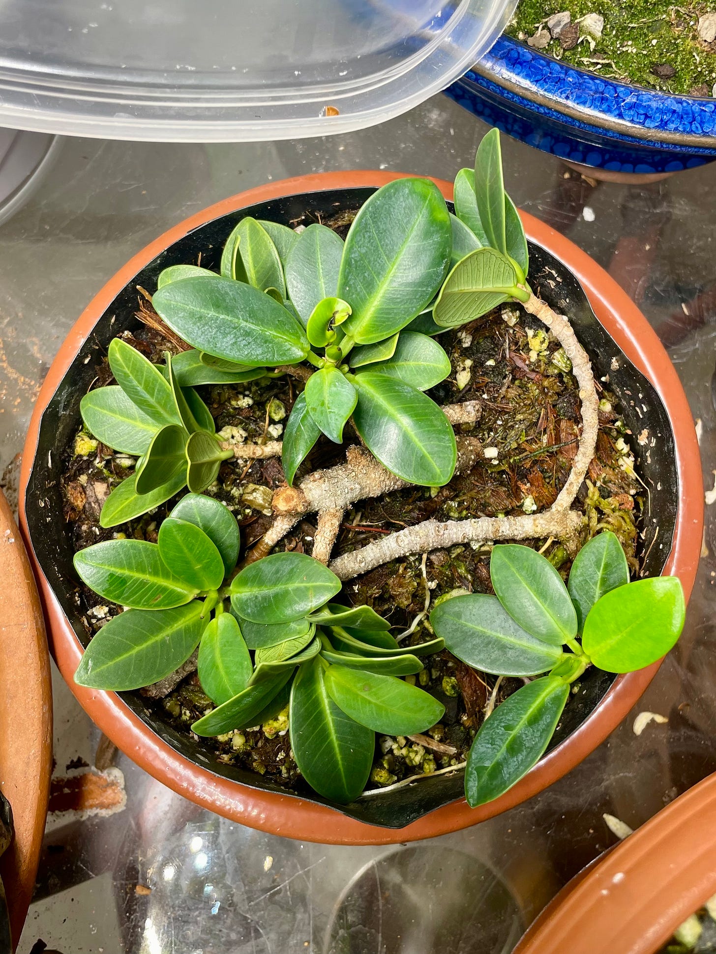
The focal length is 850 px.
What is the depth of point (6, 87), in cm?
27.9
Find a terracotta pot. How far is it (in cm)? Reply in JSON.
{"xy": [274, 801], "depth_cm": 28.0}
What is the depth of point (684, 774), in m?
0.38
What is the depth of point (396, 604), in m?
0.28
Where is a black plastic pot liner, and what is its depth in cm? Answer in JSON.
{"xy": [208, 246], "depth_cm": 29.1}
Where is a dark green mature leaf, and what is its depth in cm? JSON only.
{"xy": [393, 258], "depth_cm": 23.7}
